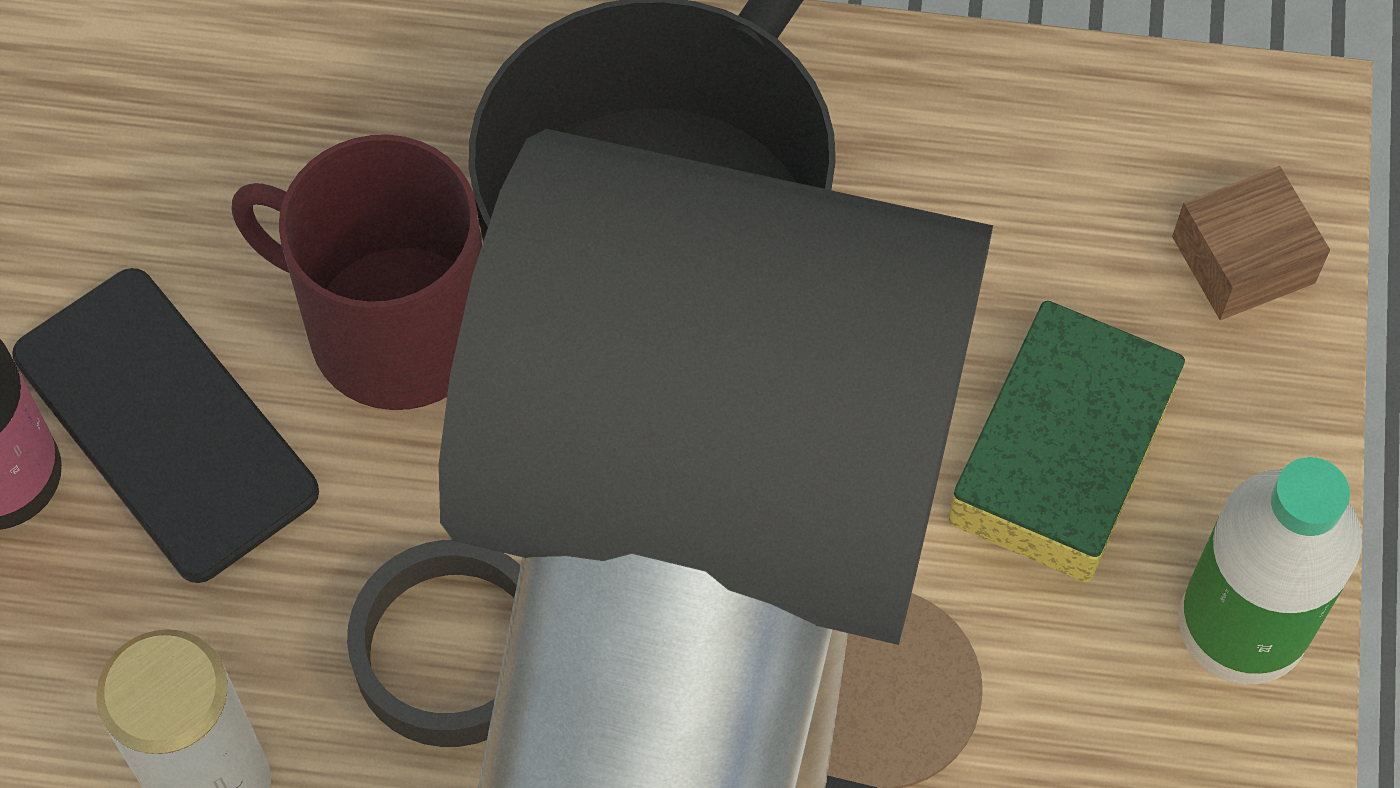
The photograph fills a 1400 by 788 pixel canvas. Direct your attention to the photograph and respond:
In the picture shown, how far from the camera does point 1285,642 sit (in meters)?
1.177

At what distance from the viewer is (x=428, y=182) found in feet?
4.108

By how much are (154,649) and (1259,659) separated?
19.06 inches

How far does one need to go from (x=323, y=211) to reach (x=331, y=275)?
0.187 feet

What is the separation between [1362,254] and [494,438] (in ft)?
2.769

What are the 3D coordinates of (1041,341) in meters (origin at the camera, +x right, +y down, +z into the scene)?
(0.161, -0.025, 1.260)

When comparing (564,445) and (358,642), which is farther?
(358,642)

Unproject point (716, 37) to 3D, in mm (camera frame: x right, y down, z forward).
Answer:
(8, -172, 1289)

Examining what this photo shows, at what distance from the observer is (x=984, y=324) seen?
1306 millimetres

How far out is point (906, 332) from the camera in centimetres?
56.0

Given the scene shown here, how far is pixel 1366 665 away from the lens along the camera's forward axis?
218.5 centimetres

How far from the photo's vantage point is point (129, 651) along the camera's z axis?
1089 millimetres

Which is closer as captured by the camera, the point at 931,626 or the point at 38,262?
the point at 931,626

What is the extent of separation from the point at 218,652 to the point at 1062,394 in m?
0.408

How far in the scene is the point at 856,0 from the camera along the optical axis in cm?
246.4

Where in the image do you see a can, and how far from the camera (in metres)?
[178,715], 1.077 metres

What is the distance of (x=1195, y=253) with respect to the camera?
1306mm

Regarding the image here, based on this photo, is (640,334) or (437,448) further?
(437,448)
